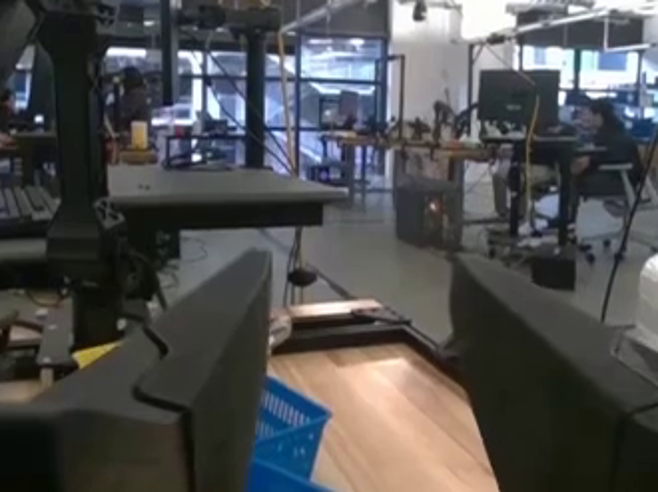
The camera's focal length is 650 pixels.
Prompt: Along the gripper's forward direction, how far do the fingertips have left to the blue basket located at x=282, y=437 (cm)? Just the number.
Response: 25.3

Prompt: Find the left/right offset of the blue basket located at x=282, y=437 relative to the tips of the gripper. Measure in cm. Just the number. Count right as positive.
Response: -3.3

